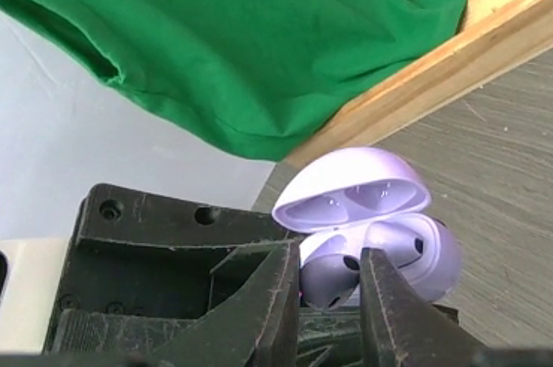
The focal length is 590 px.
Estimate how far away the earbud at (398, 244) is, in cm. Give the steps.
Physical size ≈ 1.6 cm
Edge pixels: (369, 225), (419, 258)
Size in the image = √((419 − 369)² + (258 − 225)²) = 60 px
Depth = focal length × physical size ÷ size in the image = 590 × 1.6 ÷ 60 = 15.7 cm
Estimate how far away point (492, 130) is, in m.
0.478
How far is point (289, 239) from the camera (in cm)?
19.1
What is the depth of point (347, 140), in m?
0.578
